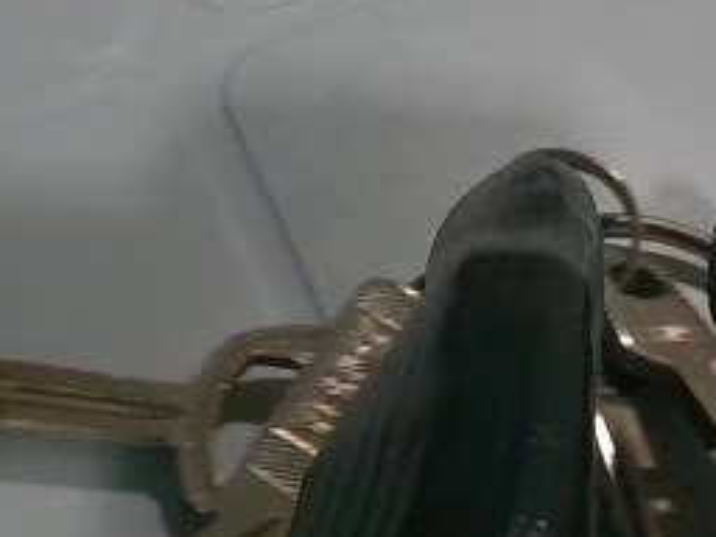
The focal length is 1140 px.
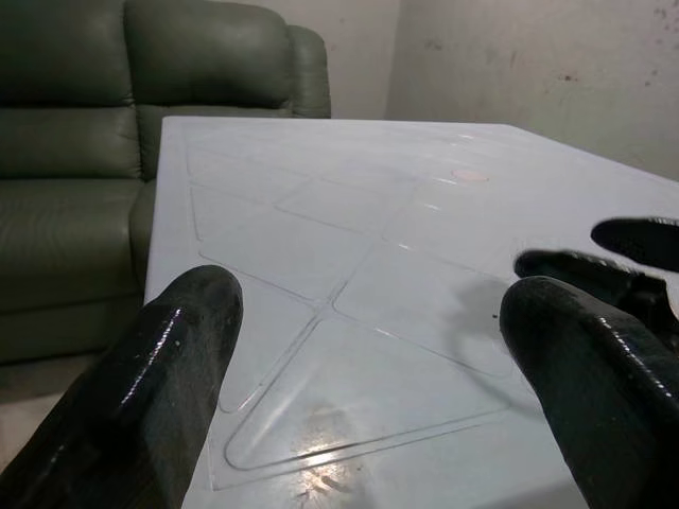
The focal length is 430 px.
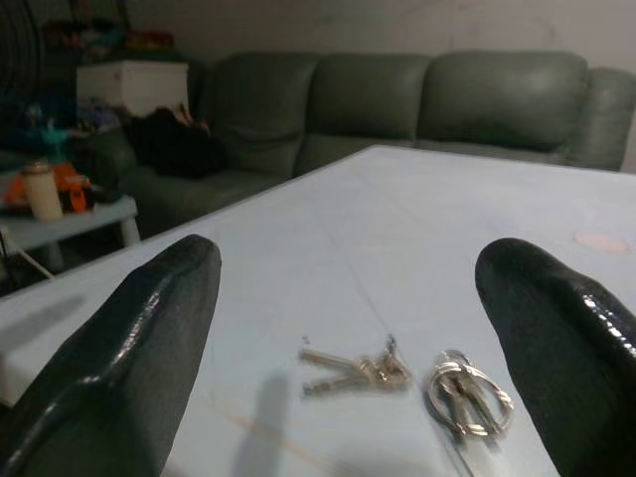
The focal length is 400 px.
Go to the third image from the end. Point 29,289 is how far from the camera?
0.121 meters
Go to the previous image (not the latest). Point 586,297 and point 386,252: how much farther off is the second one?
0.256 meters
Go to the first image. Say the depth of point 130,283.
0.122 meters
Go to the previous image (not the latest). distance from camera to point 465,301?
0.285 meters
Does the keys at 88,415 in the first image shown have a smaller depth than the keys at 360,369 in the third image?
Yes
